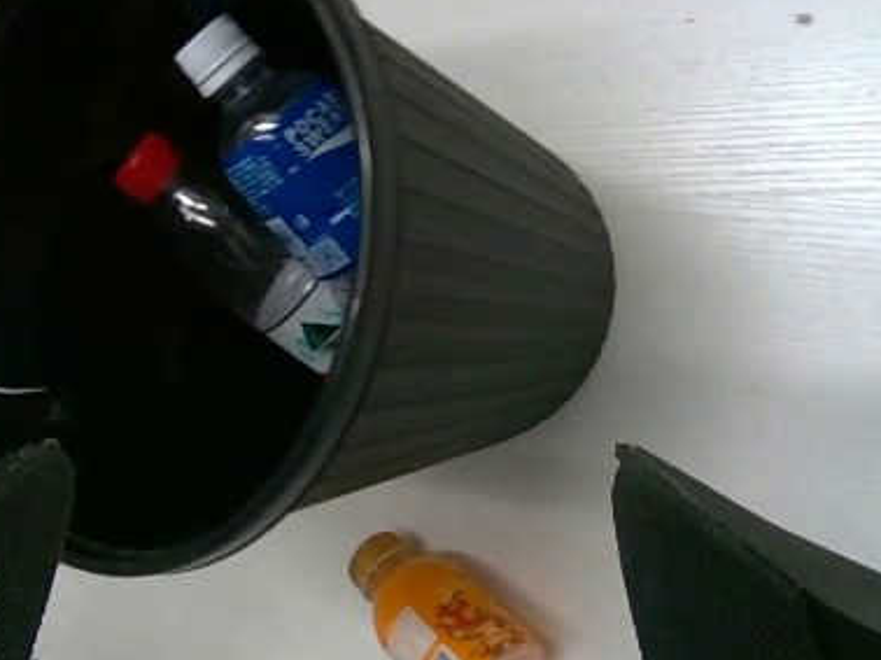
On a centred gripper, which side is a bumper pad against the bin located at (64, 327) least needed, left or right? Answer: right
Taking x to grow rightward, would the offset dx = x_centre - x_object for the bin located at (64, 327) be negative or positive? Answer: positive
